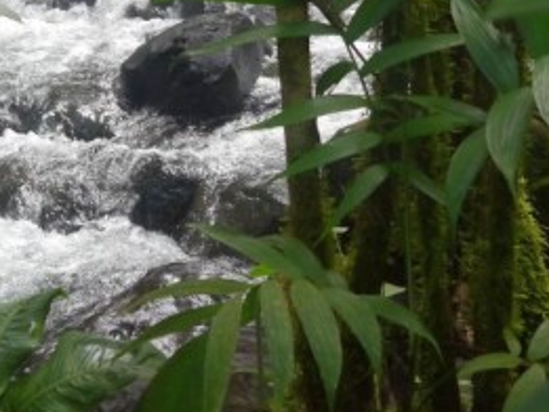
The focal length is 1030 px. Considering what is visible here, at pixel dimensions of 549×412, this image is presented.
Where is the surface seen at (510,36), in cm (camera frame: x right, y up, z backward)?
(24, 18, -108)

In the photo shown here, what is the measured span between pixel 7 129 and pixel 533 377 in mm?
4067

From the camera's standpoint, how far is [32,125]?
4841 millimetres

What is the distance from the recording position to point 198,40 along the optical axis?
491 centimetres

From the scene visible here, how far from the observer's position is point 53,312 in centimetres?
343

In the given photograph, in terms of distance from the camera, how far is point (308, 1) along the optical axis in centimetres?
113

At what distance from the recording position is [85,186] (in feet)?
14.2

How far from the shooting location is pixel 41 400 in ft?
3.73

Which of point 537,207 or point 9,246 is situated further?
point 9,246

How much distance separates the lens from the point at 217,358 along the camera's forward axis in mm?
916

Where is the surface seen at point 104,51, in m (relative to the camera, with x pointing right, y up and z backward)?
(-0.94, 0.86, -5.59)

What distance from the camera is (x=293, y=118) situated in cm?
105

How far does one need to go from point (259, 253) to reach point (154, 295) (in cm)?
11

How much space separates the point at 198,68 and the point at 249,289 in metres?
3.91

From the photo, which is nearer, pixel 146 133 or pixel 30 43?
pixel 146 133

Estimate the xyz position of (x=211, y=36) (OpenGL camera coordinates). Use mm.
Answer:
(-303, 820, -4928)

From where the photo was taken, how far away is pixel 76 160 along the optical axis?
451 cm

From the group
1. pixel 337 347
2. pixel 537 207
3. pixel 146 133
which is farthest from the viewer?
pixel 146 133

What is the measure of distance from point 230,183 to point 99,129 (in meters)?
0.98

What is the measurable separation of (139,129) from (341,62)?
12.1ft

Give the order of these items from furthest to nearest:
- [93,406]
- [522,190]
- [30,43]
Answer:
[30,43] > [522,190] > [93,406]

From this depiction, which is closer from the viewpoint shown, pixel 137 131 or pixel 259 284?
pixel 259 284

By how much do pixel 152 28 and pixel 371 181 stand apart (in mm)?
4938
